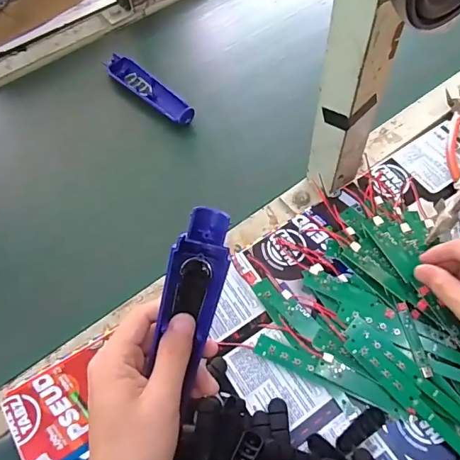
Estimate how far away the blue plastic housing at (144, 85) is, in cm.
59.1
